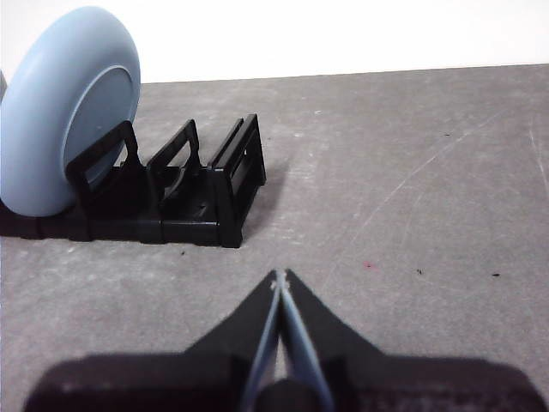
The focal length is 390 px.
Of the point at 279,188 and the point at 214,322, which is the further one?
the point at 279,188

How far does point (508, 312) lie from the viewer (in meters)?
0.26

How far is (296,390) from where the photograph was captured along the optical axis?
9.8 centimetres

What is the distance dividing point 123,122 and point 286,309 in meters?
0.36

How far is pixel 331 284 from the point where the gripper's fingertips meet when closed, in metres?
0.17

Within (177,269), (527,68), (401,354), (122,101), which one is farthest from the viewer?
(527,68)

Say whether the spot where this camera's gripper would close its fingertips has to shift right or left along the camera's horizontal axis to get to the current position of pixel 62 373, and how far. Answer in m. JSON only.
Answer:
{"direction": "left", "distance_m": 0.030}

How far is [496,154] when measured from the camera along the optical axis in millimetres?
428

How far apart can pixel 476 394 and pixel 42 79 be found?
311 mm

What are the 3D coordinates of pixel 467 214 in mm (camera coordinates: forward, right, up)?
(344, 165, -8)

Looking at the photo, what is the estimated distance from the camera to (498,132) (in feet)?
1.54

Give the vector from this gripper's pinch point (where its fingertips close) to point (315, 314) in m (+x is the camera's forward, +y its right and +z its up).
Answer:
(-0.038, 0.009, -0.001)

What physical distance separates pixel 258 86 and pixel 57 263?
1.624 feet

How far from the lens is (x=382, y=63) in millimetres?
722

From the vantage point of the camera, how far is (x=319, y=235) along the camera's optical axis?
0.34m

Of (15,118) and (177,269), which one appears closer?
(15,118)

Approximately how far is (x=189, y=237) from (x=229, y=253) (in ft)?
0.14

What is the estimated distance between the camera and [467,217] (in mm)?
341

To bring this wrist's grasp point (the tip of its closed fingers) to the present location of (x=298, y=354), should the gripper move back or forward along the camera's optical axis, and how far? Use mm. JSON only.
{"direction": "back", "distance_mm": 41}

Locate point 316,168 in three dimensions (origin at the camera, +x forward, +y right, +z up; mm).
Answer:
(444, 41, 42)

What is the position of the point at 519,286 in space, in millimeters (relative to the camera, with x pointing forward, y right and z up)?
(272, 166, -57)

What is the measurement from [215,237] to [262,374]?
0.25m

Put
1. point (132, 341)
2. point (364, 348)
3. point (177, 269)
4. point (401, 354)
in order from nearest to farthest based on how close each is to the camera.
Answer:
point (364, 348) < point (401, 354) < point (132, 341) < point (177, 269)

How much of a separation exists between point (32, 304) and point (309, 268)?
0.22 meters

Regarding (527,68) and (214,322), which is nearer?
(214,322)

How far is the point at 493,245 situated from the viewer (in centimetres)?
30.8

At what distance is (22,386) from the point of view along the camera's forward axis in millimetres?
242
